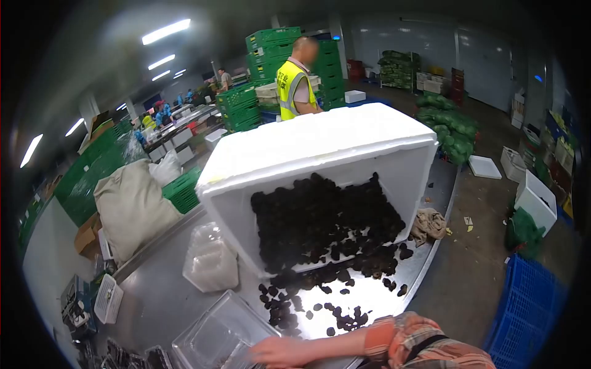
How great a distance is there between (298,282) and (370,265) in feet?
0.84

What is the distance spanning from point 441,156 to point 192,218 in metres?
2.73

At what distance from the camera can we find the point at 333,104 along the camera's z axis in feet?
9.75

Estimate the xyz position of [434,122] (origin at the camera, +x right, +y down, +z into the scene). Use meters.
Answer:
(1.995, -0.964, 2.142)

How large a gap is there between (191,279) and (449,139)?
2.84 metres

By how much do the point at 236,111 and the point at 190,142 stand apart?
233.9 centimetres

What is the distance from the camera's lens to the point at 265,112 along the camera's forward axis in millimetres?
1783

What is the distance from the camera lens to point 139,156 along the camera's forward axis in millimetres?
1720

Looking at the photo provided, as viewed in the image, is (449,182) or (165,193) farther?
(165,193)

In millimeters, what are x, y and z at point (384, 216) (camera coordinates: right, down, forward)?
(329, 112, 674)

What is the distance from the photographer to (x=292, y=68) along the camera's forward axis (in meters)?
1.16

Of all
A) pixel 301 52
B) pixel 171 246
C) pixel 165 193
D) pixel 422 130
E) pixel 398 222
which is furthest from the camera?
pixel 165 193

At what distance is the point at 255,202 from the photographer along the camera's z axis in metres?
0.75

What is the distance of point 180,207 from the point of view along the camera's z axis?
5.764ft

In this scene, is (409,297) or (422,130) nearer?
(422,130)

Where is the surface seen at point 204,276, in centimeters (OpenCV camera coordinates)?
(-33.0, 30.6, 54.2)

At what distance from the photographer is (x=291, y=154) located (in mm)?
383

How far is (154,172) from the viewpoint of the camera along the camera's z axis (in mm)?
1936

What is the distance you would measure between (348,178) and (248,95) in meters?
1.62

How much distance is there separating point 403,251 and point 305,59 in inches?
51.59

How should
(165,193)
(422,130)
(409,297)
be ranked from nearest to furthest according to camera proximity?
(422,130), (409,297), (165,193)

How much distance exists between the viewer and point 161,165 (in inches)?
78.43

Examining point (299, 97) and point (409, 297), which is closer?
point (409, 297)
